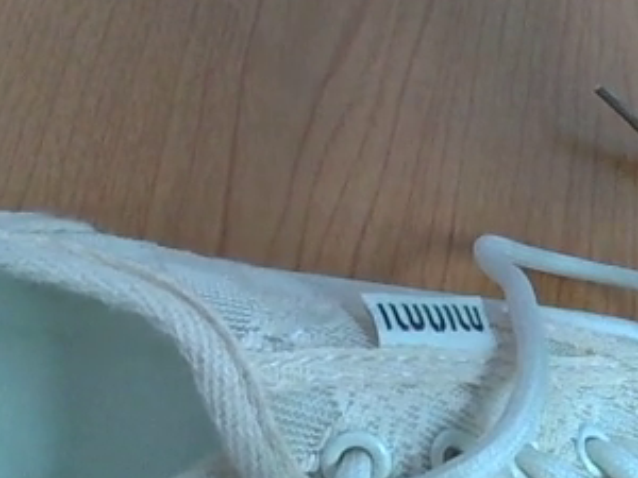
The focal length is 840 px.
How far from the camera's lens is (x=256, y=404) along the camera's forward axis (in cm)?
10.5

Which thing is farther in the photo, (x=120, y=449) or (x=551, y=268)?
(x=551, y=268)

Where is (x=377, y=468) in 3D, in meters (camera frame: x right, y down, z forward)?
(0.008, 0.030, 0.109)

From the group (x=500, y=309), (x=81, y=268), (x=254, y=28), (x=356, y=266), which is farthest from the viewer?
(x=254, y=28)

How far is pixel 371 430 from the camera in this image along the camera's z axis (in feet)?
0.367

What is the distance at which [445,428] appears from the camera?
0.116 metres

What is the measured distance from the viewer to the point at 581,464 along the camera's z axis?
0.127 m

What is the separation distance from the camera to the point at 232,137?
0.673 feet

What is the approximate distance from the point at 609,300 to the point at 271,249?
0.087 m

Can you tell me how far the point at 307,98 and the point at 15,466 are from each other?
122 mm

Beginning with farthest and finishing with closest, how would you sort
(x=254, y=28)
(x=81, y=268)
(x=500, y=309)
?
1. (x=254, y=28)
2. (x=500, y=309)
3. (x=81, y=268)

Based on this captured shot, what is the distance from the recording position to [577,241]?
0.701 ft

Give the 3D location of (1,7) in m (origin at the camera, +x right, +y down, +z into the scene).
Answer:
(-0.078, -0.057, 0.207)

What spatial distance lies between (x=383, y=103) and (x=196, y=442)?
0.130 meters

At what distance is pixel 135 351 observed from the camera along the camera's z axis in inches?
4.53

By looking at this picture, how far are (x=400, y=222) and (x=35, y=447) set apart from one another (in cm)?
10.9

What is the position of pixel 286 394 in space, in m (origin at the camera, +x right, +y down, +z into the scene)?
(-0.004, 0.020, 0.109)

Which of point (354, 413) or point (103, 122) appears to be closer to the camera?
point (354, 413)

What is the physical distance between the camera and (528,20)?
243 millimetres

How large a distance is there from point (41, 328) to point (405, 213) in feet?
0.348

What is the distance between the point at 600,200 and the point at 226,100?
0.102 meters

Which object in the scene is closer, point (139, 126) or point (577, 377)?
point (577, 377)

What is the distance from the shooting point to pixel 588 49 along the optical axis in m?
0.243
